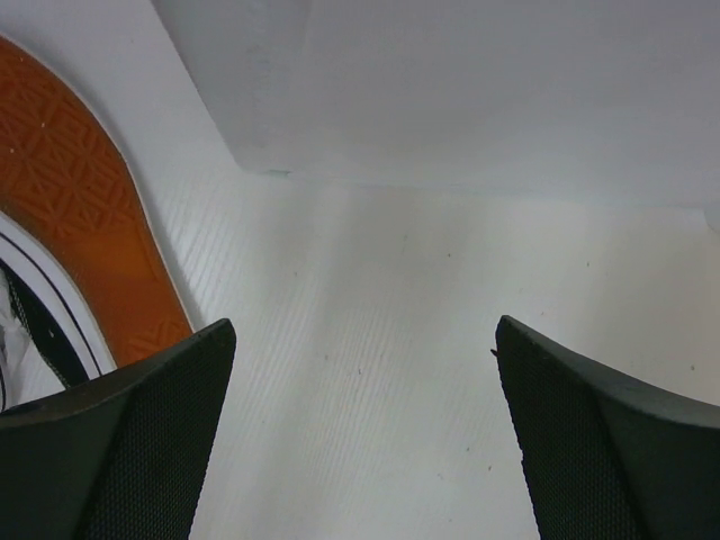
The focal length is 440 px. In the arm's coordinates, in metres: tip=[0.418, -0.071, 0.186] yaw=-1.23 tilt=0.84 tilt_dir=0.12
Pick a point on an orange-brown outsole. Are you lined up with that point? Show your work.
Orange-brown outsole: at (69, 191)
Where the gripper would land if lowered vertically: (306, 282)
Gap right in the image ≈ -0.132 m
Gap up in the image ≈ 0.056 m
Image right, in the arm's axes = (cos(yaw), sin(yaw)) = (cos(-1.23), sin(-1.23)) = (0.334, -0.942)
Image up, in the arm's axes = (-sin(yaw), cos(yaw)) = (0.942, 0.334)
Move = gap right × image right + gap up × image up = -0.132 × (0.334, -0.942) + 0.056 × (0.942, 0.334) = (0.009, 0.143) m
Goal = tip + move = (0.418, -0.071) + (0.009, 0.143) = (0.427, 0.072) m
Distance to move = √(0.009² + 0.143²) = 0.143 m
Lined up (within 0.02 m)? 0.143 ≥ 0.02, so no
